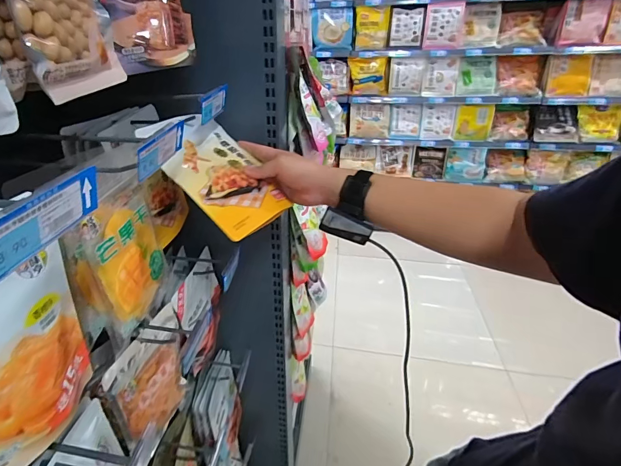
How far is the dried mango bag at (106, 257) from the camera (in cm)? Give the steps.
Opposite edges: (99, 170), (144, 321)
Actual size ≈ 20.2 cm
Size in pixels = √((144 − 99)² + (321 − 170)²) = 158 px
Focal length ≈ 360 px
Distance from the camera = focal length × actual size / size in pixels = 360 × 20.2 / 158 = 46.0 cm
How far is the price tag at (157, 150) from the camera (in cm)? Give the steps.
Opposite edges: (184, 123), (137, 170)
Actual size ≈ 7.4 cm
Size in pixels = √((184 − 137)² + (170 − 123)²) = 66 px
Distance from the camera = focal length × actual size / size in pixels = 360 × 7.4 / 66 = 40.4 cm
